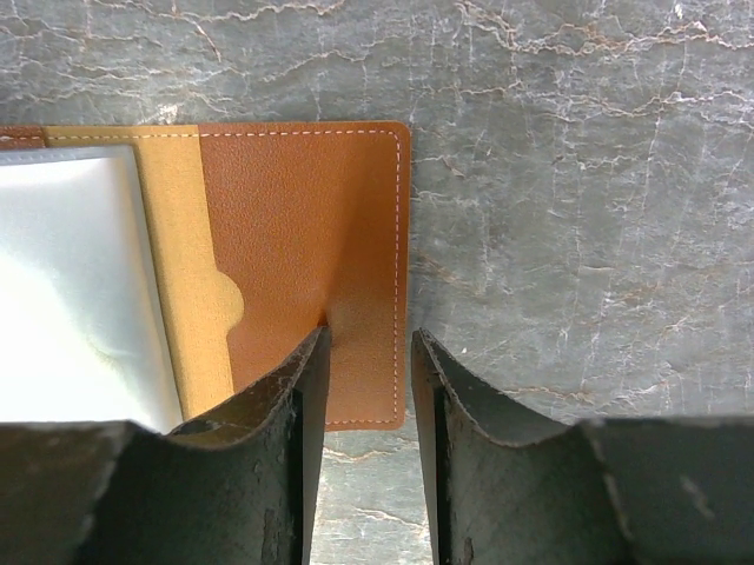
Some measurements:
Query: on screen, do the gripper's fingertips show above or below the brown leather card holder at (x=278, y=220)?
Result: below
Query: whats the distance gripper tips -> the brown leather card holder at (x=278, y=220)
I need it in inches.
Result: 1.8 inches
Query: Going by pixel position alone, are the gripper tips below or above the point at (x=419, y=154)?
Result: below
